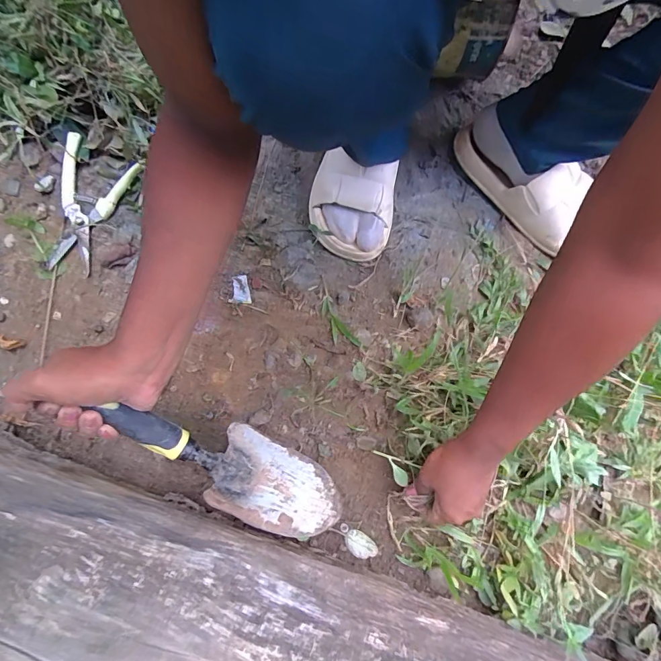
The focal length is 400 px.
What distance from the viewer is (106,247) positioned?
50.2cm

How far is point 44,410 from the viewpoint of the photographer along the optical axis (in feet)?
1.007

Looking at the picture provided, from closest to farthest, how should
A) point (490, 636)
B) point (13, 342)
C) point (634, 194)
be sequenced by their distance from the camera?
point (634, 194) → point (490, 636) → point (13, 342)

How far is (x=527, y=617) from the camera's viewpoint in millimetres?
387

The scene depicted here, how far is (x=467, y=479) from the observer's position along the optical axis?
34.6cm

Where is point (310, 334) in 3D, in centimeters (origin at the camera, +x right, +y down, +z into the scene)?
(-2.4, 0.5, 49.1)

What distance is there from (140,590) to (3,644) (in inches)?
3.52

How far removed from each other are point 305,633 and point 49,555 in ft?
0.680

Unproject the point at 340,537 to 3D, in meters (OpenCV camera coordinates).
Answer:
(0.012, 0.230, 0.444)

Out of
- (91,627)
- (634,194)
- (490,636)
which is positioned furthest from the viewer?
(490,636)

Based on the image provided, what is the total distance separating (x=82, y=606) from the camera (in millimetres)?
293

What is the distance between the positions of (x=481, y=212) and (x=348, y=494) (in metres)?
0.404

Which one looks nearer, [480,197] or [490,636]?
[490,636]

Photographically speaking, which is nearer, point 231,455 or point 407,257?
point 231,455

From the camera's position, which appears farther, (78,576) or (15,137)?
(15,137)

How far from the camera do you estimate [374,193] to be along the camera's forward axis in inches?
19.00

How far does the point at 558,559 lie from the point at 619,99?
1.593 ft

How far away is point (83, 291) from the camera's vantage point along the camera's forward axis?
1.653ft

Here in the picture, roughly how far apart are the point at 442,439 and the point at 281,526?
185 mm

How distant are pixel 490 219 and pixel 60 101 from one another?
0.561m

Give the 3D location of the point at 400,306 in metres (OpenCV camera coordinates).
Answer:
(0.088, -0.030, 0.497)

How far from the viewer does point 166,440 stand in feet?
1.124

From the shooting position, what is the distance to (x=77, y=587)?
0.979 feet
